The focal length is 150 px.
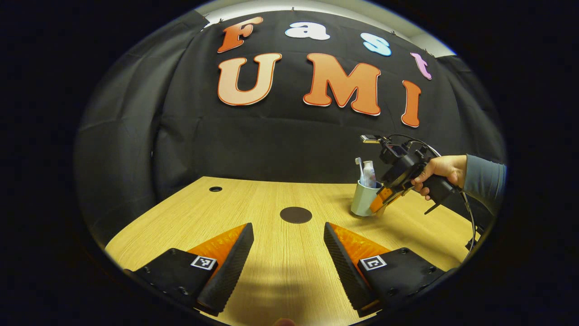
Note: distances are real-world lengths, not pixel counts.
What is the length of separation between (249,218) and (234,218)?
4.4 cm

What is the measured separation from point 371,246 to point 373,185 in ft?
1.195

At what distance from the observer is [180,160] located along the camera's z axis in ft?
1.881

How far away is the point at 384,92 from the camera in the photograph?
0.553m

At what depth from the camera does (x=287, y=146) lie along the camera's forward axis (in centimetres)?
64.0

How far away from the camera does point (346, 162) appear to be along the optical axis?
0.665m

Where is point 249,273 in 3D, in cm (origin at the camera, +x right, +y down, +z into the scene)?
(-7.4, 22.8, 19.4)

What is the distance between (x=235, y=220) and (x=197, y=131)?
53.8 cm

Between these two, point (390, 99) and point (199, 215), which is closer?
point (199, 215)

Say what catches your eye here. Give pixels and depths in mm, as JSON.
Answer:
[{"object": "black cloth wall", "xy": [181, 136], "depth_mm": 550}, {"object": "light wooden table", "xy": [280, 199], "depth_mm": 524}]

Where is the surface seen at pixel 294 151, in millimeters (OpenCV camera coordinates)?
(24, -75, 648)

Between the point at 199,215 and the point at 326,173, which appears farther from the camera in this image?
the point at 326,173

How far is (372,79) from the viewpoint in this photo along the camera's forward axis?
53.4cm

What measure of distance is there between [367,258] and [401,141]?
0.839 m

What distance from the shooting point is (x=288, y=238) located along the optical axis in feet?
1.035

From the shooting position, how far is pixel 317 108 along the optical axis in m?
0.591

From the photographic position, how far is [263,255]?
252 mm
